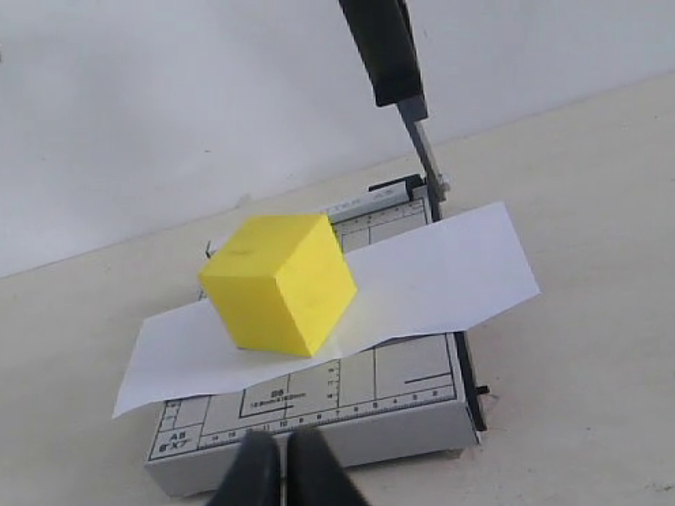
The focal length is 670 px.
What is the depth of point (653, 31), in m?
0.54
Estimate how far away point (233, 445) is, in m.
0.35
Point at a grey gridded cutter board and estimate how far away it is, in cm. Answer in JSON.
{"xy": [385, 401], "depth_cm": 33.4}
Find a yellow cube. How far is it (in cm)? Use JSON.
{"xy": [279, 286], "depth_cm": 35.6}
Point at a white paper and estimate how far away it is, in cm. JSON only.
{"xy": [440, 278], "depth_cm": 39.5}
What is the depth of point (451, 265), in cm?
40.0
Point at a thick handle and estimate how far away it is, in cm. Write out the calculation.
Pixel: (380, 23)
Endpoints: (360, 54), (411, 37)
Span in the image = √((411 − 360)² + (54 − 37)²) = 54 px
Real span ≈ 2.1 cm
Distance = focal length × real span ÷ span in the image = 670 × 2.1 ÷ 54 = 26.1 cm
